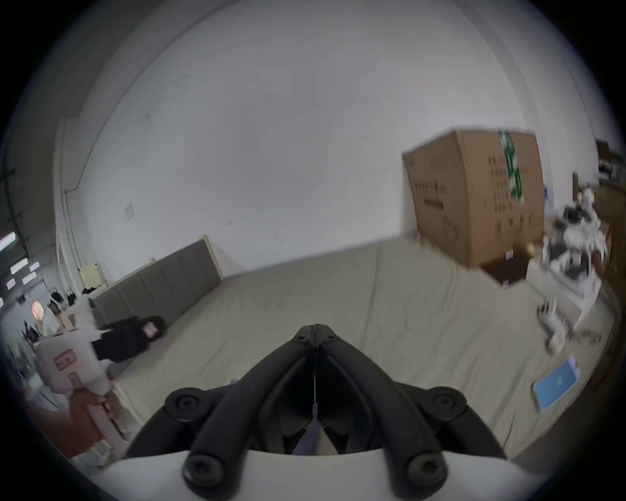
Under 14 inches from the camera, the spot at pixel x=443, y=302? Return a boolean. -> False
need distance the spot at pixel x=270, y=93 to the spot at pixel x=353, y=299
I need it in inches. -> 52.4
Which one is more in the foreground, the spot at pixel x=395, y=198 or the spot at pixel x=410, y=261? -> spot at pixel x=410, y=261
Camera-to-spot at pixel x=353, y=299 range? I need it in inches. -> 25.0
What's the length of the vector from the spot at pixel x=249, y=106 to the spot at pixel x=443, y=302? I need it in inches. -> 59.1
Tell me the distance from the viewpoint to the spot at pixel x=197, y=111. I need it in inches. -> 39.6
